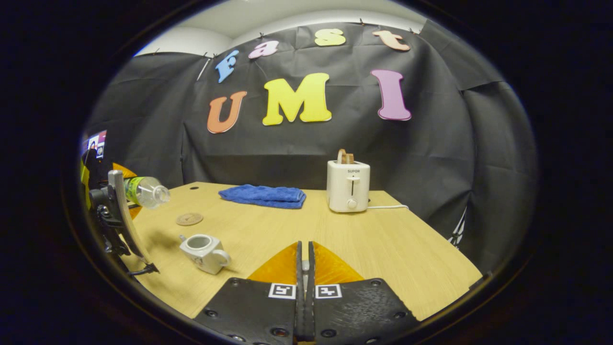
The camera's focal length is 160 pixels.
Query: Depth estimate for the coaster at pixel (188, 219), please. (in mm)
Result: 337 millimeters
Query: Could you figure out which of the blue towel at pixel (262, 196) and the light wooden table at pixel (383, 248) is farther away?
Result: the blue towel
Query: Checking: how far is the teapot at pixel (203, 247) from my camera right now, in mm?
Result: 161 millimeters
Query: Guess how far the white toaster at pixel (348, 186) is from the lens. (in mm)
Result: 437 millimeters
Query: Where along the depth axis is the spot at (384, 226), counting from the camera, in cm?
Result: 34.0 centimeters
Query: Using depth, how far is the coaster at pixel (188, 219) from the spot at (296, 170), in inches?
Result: 20.4 inches
